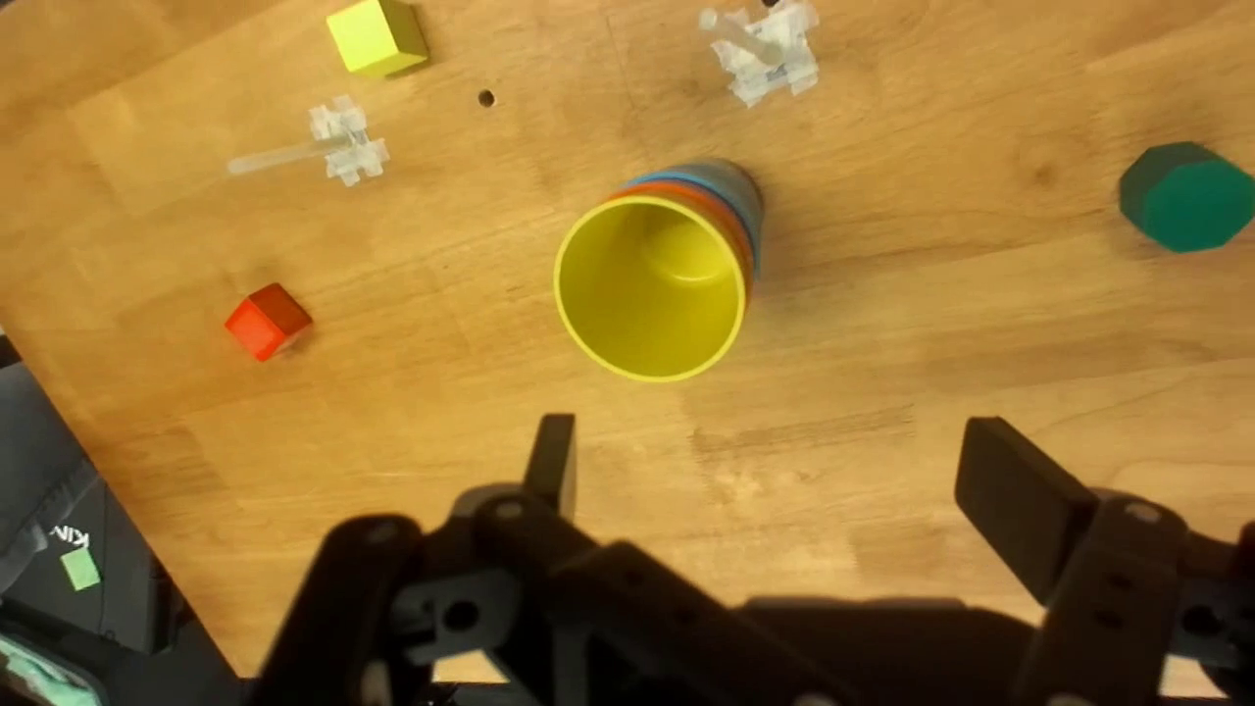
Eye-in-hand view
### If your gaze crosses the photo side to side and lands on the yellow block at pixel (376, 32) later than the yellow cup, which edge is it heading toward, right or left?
left

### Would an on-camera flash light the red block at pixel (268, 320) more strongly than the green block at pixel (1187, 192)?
no

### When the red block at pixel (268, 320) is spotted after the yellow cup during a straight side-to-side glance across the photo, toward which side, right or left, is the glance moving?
left

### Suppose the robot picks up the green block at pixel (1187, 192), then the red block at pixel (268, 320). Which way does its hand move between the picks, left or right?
left

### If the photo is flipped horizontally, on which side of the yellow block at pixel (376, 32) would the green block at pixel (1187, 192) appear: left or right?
left

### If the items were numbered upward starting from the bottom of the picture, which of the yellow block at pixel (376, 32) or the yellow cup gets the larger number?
the yellow block

